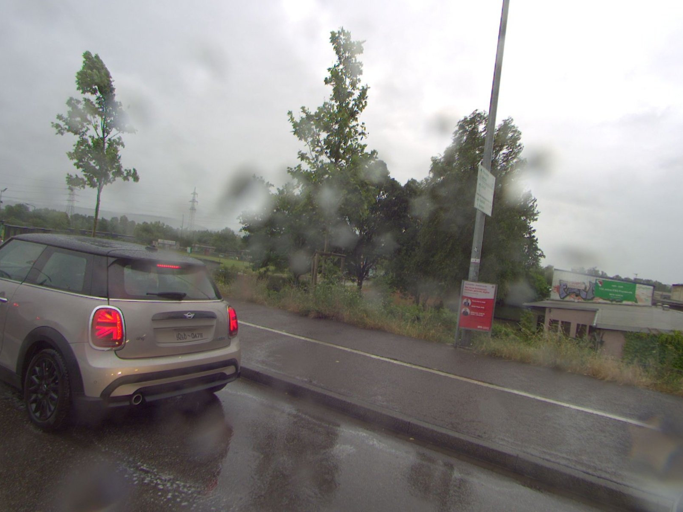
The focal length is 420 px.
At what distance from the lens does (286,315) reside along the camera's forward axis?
9.41m

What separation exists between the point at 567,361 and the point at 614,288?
49.2m

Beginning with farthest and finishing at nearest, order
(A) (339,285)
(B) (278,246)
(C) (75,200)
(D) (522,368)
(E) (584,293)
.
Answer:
(E) (584,293) > (B) (278,246) > (C) (75,200) > (A) (339,285) > (D) (522,368)

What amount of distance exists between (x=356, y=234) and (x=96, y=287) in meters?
44.7

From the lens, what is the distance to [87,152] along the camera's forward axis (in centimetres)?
1773

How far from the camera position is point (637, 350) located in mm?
15848

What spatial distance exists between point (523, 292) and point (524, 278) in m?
5.92

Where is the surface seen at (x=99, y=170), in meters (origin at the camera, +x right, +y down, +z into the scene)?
(-10.11, -3.42, 17.91)

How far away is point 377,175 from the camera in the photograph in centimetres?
1051

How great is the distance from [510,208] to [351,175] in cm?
2486

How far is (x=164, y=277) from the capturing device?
4612 mm

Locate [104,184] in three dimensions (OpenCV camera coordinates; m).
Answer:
(-9.78, -2.85, 17.68)

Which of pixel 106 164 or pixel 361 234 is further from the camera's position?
pixel 361 234

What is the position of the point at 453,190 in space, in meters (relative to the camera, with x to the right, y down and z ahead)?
(8.69, -4.87, 32.70)

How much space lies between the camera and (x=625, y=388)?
6.26m

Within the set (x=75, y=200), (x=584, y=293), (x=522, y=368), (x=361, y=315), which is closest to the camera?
(x=522, y=368)

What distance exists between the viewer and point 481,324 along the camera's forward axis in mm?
7914

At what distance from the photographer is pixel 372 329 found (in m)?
8.89

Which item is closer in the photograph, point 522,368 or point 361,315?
point 522,368

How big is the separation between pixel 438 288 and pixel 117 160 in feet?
80.3

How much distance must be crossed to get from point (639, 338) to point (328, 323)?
13.6m

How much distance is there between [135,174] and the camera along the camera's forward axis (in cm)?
1731

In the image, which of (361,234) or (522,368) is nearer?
(522,368)
